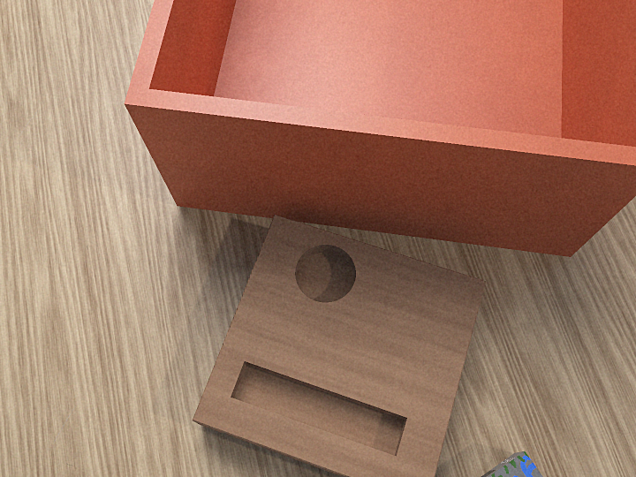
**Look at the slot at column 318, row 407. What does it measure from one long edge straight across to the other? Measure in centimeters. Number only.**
1.6

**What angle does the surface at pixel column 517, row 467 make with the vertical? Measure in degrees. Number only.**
90

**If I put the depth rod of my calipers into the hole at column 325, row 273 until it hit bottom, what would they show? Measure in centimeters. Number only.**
1.0

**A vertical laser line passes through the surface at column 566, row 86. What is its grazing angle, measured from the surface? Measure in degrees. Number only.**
0

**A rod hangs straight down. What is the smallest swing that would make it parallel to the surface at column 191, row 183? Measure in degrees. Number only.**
0

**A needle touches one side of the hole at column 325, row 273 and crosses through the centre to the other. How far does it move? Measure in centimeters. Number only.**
2.8

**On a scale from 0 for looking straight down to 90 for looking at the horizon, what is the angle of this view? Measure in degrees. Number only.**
21

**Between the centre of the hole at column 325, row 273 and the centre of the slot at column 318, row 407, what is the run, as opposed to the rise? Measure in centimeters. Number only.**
6.0

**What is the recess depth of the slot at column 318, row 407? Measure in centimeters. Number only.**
0.9

